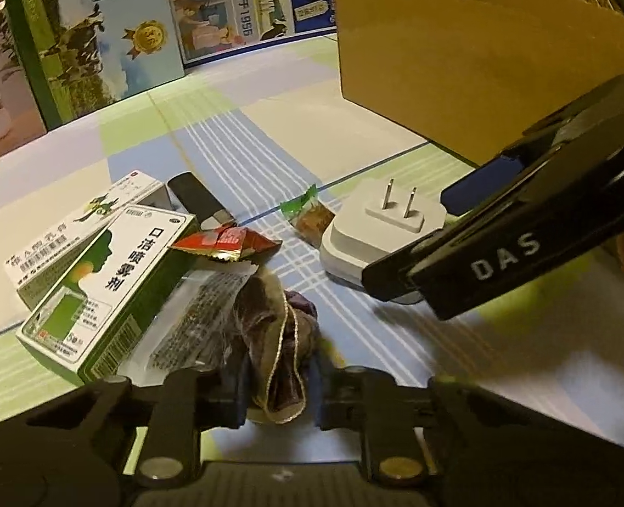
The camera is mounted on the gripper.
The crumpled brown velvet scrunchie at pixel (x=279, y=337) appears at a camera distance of 14.0 centimetres.
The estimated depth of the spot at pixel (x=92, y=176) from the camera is 33.8 centimetres.
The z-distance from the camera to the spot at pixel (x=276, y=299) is 15.3 centimetres.
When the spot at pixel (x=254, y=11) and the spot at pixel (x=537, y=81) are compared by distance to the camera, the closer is the spot at pixel (x=537, y=81).
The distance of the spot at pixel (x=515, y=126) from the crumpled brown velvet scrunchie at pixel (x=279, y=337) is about 22.4 centimetres.
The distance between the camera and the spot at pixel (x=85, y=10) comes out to 37.1 centimetres.
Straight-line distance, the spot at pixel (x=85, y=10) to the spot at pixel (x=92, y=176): 23.0 centimetres.
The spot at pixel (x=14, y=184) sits 34.4 centimetres from the camera.
